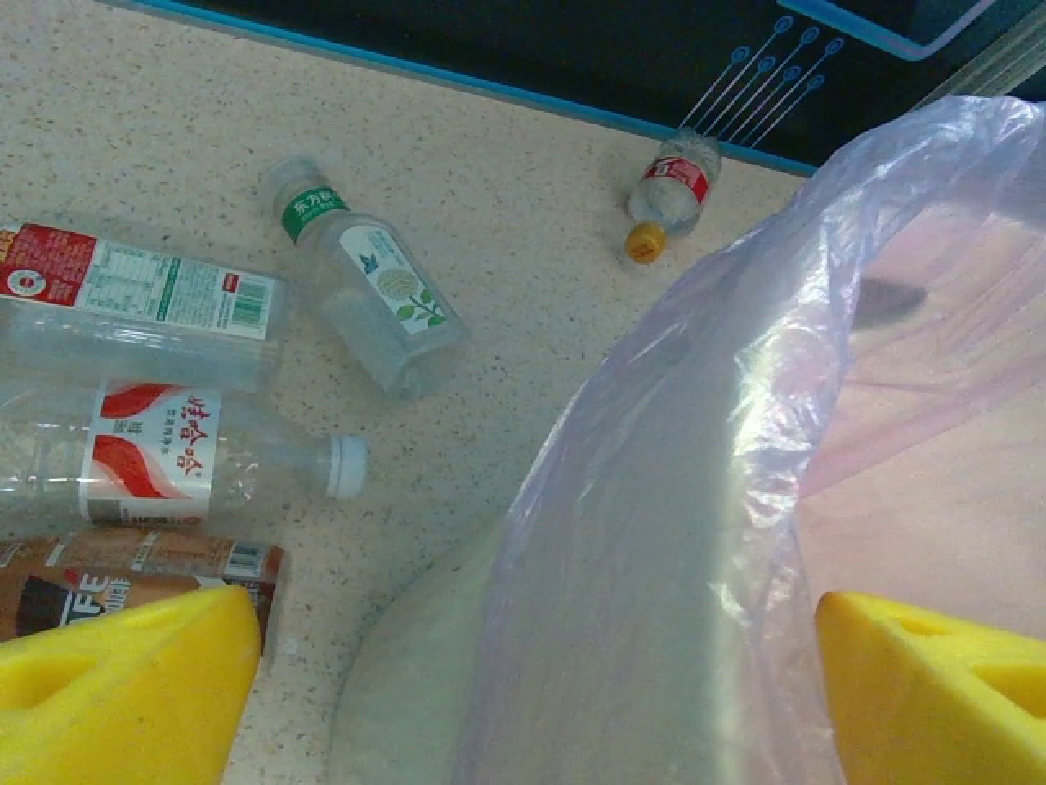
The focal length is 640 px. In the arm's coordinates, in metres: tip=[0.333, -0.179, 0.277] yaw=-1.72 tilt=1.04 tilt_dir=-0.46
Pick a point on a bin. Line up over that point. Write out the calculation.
Bin: pixel (654, 540)
Going straight down, the gripper lands at: (531, 625)
Gap right in the image: about 0.004 m
Gap up in the image: about 0.007 m
Image right, in the arm's axes = (cos(yaw), sin(yaw)) = (cos(-1.72), sin(-1.72)) = (-0.149, -0.989)
Image up, in the arm's axes = (-sin(yaw), cos(yaw)) = (0.989, -0.149)
Move = gap right * image right + gap up * image up = 0.004 * (-0.149, -0.989) + 0.007 * (0.989, -0.149) = (0.006, -0.005) m
Goal = tip + move = (0.333, -0.179) + (0.006, -0.005) = (0.339, -0.184) m
Distance to move = sqrt(0.006^2 + (-0.005)^2) = 0.008 m
Lined up before the move (within 0.02 m)? 0.008 < 0.02, so yes
